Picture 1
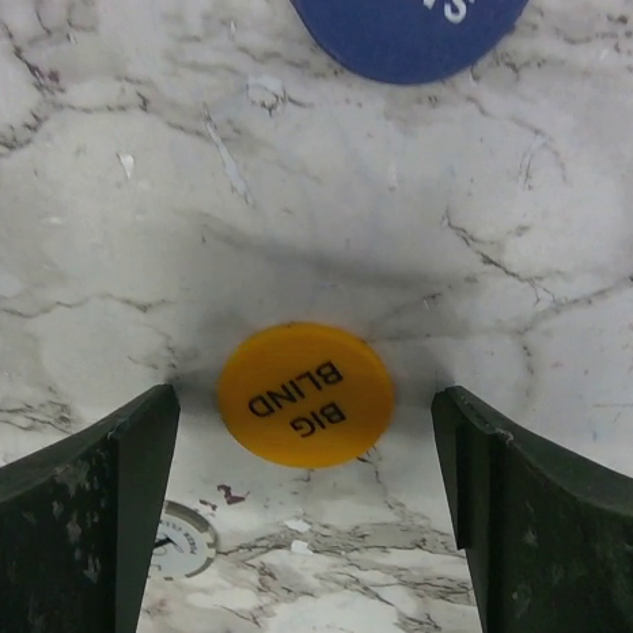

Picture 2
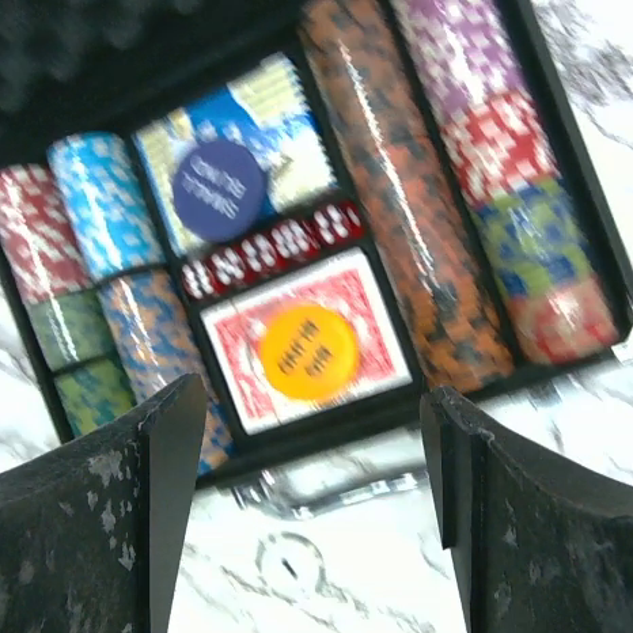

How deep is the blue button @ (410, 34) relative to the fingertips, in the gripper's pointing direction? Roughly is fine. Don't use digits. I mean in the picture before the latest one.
One inch.

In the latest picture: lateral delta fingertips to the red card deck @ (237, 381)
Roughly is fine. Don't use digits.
Left: two inches.

